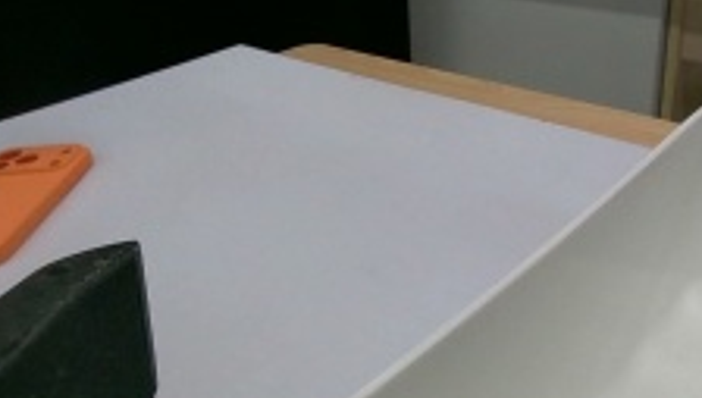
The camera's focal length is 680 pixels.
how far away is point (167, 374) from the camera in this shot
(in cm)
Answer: Roughly 31.4 centimetres
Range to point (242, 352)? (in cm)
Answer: Roughly 31.9 centimetres
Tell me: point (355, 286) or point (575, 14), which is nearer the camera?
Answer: Point (355, 286)
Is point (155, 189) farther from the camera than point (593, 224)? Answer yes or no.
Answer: Yes
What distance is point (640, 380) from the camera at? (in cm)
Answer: Roughly 26.3 centimetres
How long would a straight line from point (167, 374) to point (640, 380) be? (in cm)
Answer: Roughly 20.5 centimetres
